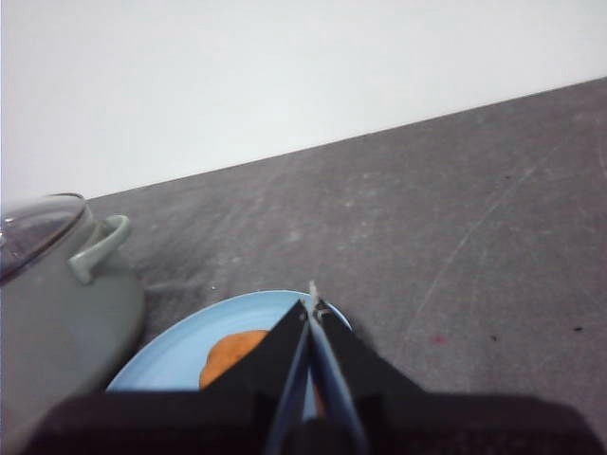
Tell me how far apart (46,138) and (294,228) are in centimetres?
66.4

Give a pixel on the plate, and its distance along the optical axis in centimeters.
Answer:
(171, 354), 36.5 centimeters

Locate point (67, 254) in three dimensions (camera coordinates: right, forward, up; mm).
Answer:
(-187, 330, -22)

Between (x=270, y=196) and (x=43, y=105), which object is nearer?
(x=270, y=196)

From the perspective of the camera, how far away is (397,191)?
0.53 meters

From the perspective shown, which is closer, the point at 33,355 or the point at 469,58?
the point at 33,355

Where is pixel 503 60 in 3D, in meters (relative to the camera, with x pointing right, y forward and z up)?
(0.296, 0.663, 0.256)

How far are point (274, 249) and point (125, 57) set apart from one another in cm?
51.6

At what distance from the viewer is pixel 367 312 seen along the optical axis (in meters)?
0.36

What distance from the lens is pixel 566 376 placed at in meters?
0.26

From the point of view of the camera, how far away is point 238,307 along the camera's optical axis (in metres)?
0.39

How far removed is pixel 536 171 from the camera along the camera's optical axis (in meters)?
0.47

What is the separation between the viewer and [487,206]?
44.3cm

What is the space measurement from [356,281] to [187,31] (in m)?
0.56

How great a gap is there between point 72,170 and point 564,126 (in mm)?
916

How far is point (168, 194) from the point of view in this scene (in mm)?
806

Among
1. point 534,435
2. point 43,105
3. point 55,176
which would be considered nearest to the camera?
point 534,435

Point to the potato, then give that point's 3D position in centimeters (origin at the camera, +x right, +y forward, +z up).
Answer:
(230, 353), at (-5.2, 27.8, -8.2)

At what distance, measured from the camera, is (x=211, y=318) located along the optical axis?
38.5 centimetres
